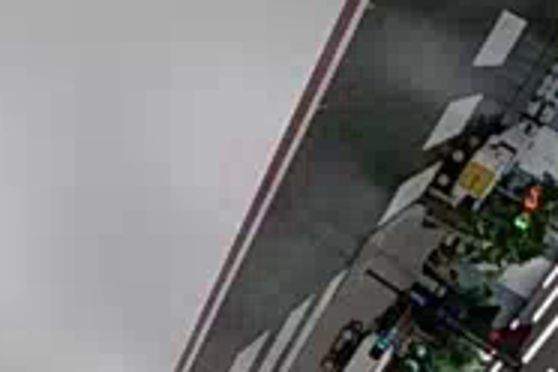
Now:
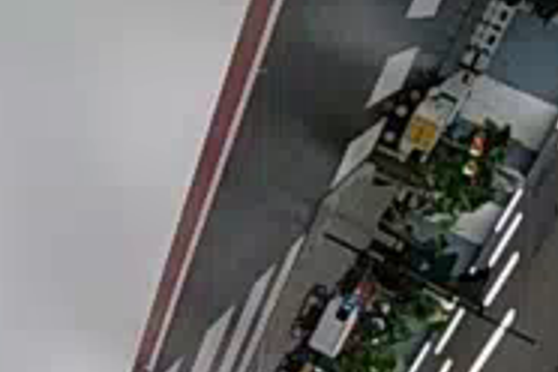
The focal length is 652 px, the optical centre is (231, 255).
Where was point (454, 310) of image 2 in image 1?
[491, 362]
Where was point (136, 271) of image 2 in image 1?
[176, 309]
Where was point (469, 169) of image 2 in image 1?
[522, 221]
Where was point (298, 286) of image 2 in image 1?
[334, 319]
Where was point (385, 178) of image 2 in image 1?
[434, 221]
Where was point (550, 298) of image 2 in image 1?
out of view
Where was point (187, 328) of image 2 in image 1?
[219, 349]
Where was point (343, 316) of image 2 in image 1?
[377, 355]
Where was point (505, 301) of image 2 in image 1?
[545, 360]
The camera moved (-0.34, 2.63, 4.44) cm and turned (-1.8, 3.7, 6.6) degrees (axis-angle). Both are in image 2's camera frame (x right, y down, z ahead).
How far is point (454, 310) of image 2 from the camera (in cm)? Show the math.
Match in image 1: (491, 362)
Lens distortion: small
Without the rotation = (491, 362) rotated by (1.8, -3.7, -6.6) degrees = (452, 312)
Disparity in x = 452 - 454 = -2 px, too small to triangulate
Estimated depth ≈ 796.3 cm
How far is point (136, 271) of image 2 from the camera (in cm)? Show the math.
Match in image 1: (176, 309)
Lens distortion: small
Without the rotation = (176, 309) rotated by (1.8, -3.7, -6.6) degrees = (139, 297)
Disparity in y = 297 - 271 = 26 px
Pixels from centre = 297 - 255 = 42 px
Depth = (focal length · move down - pixels from centre · move ahead) / disparity = (652 · 2.63 - 42 · 4.44) / 26 = (1714.76 - 186.48) / 26 = 1528.28 / 26 = 58.8 cm
